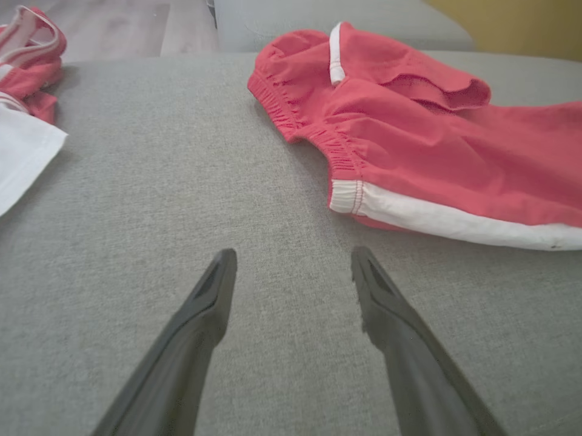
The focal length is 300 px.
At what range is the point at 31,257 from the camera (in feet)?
0.538

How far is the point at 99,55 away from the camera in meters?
1.322

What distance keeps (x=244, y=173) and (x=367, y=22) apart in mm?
598

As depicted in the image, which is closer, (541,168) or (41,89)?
(541,168)

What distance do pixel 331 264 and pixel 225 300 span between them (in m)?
0.097

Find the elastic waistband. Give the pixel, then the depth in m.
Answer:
(328, 152), 0.176 m

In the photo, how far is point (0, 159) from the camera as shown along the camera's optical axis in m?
0.192

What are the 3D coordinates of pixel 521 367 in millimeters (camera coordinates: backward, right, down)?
(-153, 126, 82)

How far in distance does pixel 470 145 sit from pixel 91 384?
0.887ft

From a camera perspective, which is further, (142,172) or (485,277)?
(142,172)

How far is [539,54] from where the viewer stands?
648 mm

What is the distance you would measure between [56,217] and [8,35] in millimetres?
229

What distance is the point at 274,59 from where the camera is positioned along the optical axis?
248 mm

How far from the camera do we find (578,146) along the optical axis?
26.0 cm

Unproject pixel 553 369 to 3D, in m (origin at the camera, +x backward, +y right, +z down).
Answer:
(-0.154, 0.147, 0.085)

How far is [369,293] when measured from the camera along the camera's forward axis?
8.0 centimetres

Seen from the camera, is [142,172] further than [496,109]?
No

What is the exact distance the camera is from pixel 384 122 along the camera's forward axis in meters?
0.212
